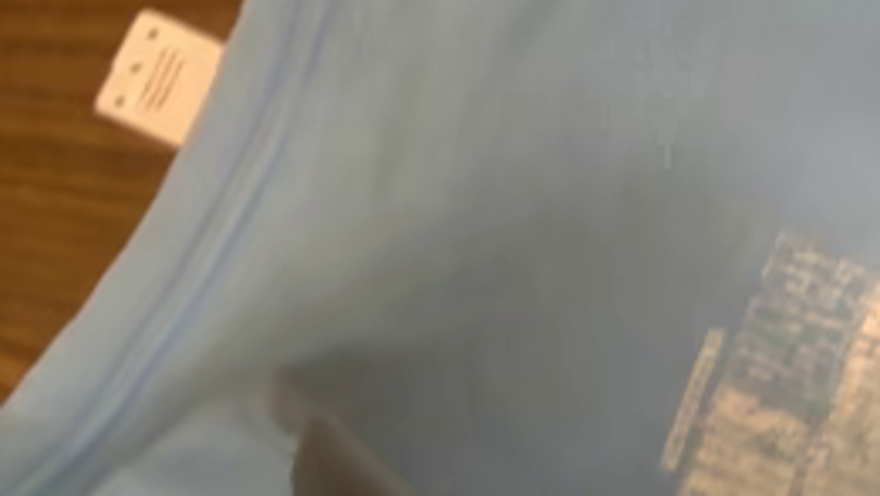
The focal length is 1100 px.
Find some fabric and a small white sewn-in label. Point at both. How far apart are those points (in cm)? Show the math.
Fabric: at (878, 183), depth ≈ 25.6 cm
Small white sewn-in label: at (163, 65), depth ≈ 25.8 cm
Difference across the image ≈ 17.0 cm
Depth difference = 25.8 − 25.6 = 0.2 cm
Total distance = √(difference across the image² + depth difference²) = √(17.0² + 0.2²) = 17.0 cm
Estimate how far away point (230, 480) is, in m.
0.253
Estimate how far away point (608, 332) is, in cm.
25.5
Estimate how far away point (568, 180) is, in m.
0.256
